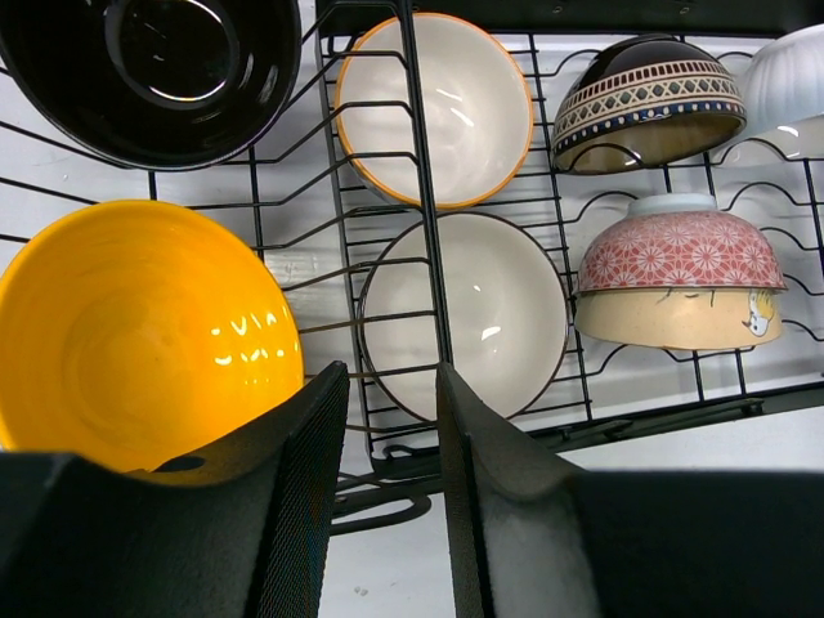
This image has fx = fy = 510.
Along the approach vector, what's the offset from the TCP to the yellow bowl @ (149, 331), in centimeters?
About 4.7 cm, forward only.
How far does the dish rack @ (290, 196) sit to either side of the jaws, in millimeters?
About 76 mm left.
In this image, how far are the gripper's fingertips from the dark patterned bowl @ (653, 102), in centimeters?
Close to 22.1 cm.
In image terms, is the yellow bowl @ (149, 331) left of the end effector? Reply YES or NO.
YES
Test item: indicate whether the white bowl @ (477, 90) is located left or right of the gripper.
Confirmed: right.
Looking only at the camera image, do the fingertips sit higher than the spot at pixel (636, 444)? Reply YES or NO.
YES.
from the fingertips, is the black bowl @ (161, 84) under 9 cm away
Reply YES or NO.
NO
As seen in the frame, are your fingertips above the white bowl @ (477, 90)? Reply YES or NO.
NO.
